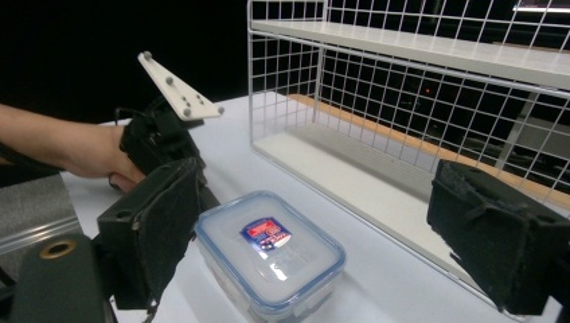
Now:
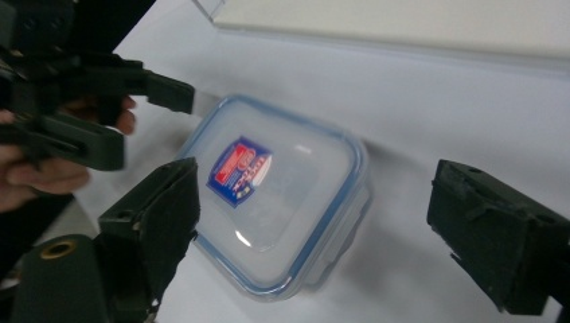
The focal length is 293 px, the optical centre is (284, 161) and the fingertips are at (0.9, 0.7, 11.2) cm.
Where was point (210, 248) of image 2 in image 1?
[231, 268]
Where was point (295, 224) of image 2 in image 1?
[296, 276]
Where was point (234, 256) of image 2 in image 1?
[249, 278]
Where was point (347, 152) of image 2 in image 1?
[335, 254]
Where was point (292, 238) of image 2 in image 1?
[293, 283]
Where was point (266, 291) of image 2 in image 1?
[267, 306]
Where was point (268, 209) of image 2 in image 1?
[281, 262]
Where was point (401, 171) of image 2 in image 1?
[351, 288]
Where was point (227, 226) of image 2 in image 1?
[248, 260]
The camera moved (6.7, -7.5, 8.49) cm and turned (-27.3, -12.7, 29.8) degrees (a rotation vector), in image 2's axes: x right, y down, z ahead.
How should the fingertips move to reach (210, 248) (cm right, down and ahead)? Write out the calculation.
In image 1: (231, 268)
Lens distortion: small
With the camera's turn undone = (231, 268) rotated by (27.3, 12.7, -29.8) degrees = (318, 124)
Parallax in y = 124 - 248 = -124 px
Pixels from centre = 124 - 161 = -37 px
Depth = (focal length * move down - pixels from centre * move ahead) / parallax = (293 * (-7.5) - (-37) * 8.49) / (-124) = (-2197.5 - (-314.13)) / (-124) = -1883.37 / (-124) = 15.2 cm
Right of the camera = (x - centre x) * depth / focal length = (210 - 284) * 15.2 / 293 = -3.8 cm
Down from the camera = (y - centre y) * depth / focal length = (248 - 161) * 15.2 / 293 = 4.5 cm
Offset = (right, down, depth) - fingertips = (-3.8, 4.5, 15.2) - (0.9, 0.7, 11.2) = (-4.7, 3.8, 4.0) cm
Would the fingertips close on that exact spot? no
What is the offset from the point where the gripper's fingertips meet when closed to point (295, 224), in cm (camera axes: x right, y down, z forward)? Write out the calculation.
In image 1: (296, 276)
Lens distortion: small
With the camera's turn undone = (296, 276) rotated by (27.3, 12.7, -29.8) degrees = (379, 100)
Parallax in y = 100 - 224 = -124 px
Pixels from centre = 100 - 161 = -61 px
Depth = (focal length * move down - pixels from centre * move ahead) / parallax = (293 * (-7.5) - (-61) * 8.49) / (-124) = (-2197.5 - (-517.89)) / (-124) = -1679.61 / (-124) = 13.5 cm
Right of the camera = (x - centre x) * depth / focal length = (295 - 284) * 13.5 / 293 = 0.5 cm
Down from the camera = (y - centre y) * depth / focal length = (224 - 161) * 13.5 / 293 = 2.9 cm
Offset = (right, down, depth) - fingertips = (0.5, 2.9, 13.5) - (0.9, 0.7, 11.2) = (-0.4, 2.2, 2.3) cm
Would the fingertips close on that exact spot? no
